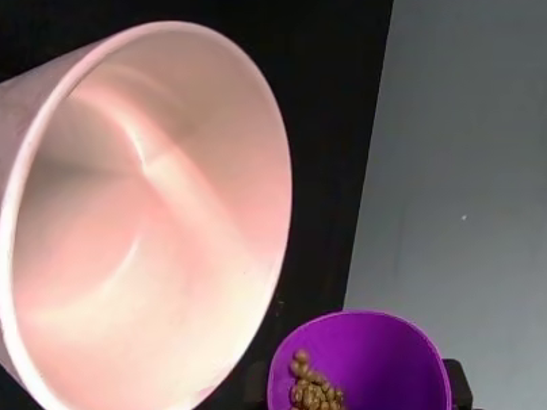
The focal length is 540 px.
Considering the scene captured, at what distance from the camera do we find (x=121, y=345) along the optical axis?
212 millimetres

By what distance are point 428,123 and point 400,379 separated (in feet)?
2.18

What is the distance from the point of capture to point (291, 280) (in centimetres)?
40.8

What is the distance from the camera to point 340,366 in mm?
168

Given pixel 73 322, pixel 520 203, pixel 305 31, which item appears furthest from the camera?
pixel 520 203

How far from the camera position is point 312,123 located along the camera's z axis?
40.0 cm

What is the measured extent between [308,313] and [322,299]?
0.02 meters

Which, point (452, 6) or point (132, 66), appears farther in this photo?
point (452, 6)

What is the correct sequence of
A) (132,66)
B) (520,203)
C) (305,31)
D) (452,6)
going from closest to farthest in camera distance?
(132,66), (305,31), (520,203), (452,6)

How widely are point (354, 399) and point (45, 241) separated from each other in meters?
0.13

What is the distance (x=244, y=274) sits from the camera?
0.24 metres

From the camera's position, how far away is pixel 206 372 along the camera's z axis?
20.8 centimetres

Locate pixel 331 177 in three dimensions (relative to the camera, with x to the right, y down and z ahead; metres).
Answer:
(0.048, -0.022, 0.437)

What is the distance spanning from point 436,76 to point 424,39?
64mm

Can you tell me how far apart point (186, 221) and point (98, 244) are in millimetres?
39

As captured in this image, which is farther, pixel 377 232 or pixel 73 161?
pixel 377 232

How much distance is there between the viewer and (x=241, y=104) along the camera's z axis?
0.706 ft

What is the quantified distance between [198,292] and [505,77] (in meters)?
0.64

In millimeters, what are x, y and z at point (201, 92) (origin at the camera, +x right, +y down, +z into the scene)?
(-28, -44, 211)

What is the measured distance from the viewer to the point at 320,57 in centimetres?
39.9

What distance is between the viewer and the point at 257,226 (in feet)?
0.79

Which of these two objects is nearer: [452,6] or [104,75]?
[104,75]

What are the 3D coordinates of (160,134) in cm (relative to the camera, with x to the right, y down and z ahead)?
(-4.9, -3.1, 23.7)
